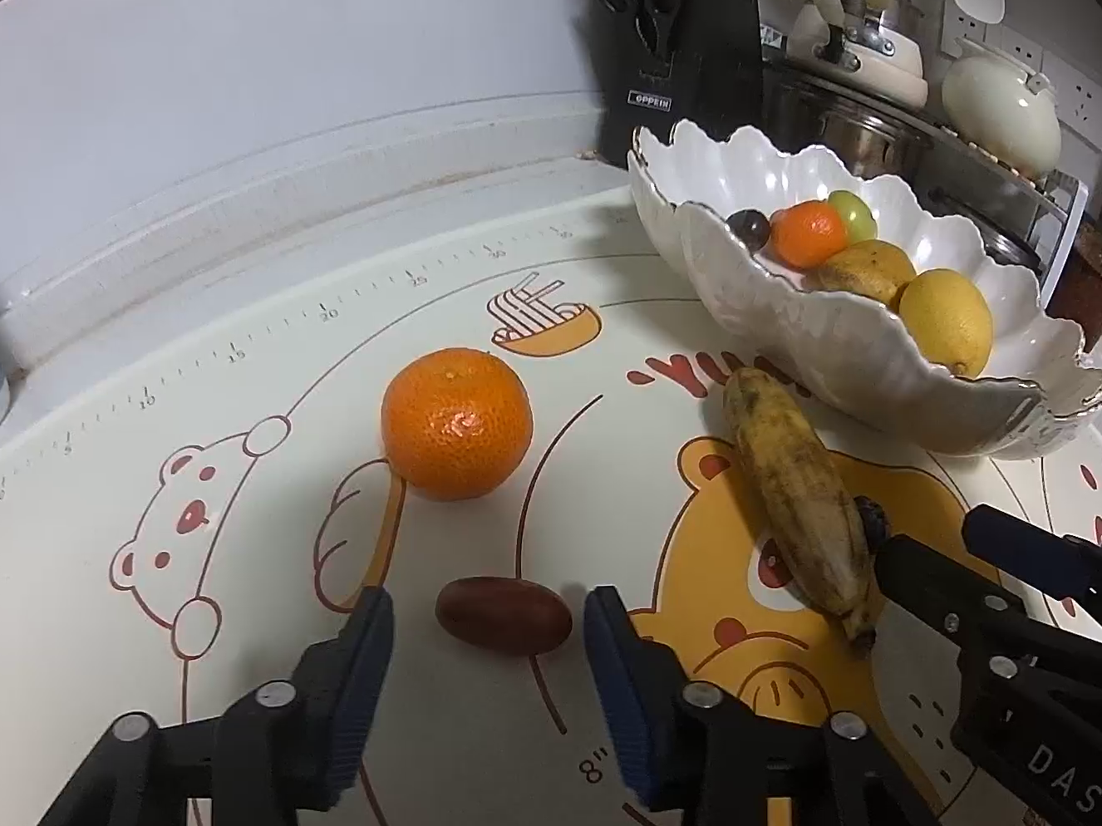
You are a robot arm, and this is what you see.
Which lies at a shorter distance from the camera: the knife block or the spotted banana? Reply in plain English. Answer: The spotted banana is nearer the lens.
distance from the spotted banana located at (802, 490) to the dark red date located at (503, 617), in meters? Reply in plain English. Answer: About 0.092 m.
What would the dark red date measure tip to tip, in meters? Reply in plain English. Answer: Around 0.034 m, longest side.
Give your best guess for how wide the dark red date is. Answer in meters. Reply in plain English. Answer: About 0.020 m across.
Let me know the depth of the cartoon bear mat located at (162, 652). Answer in meters. Reply in plain English. Answer: I'd estimate 0.124 m.
